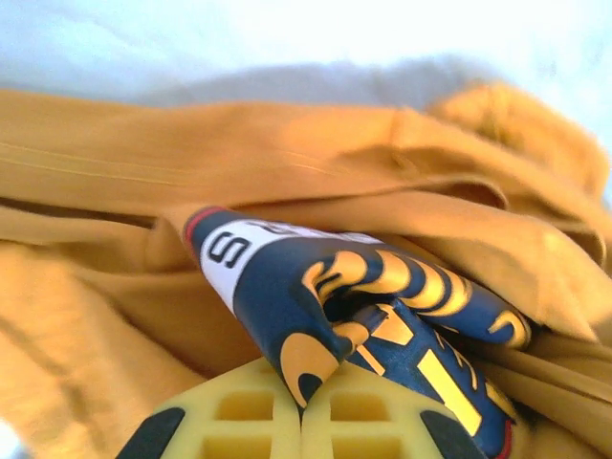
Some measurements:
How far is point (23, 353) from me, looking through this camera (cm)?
16.1 cm.
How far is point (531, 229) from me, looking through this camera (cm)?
11.9 cm.
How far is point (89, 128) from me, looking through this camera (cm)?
16.9 cm.
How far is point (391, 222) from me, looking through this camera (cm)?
13.2 cm.
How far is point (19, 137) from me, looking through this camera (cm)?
16.4 cm.
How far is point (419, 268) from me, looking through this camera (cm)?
9.9 cm.
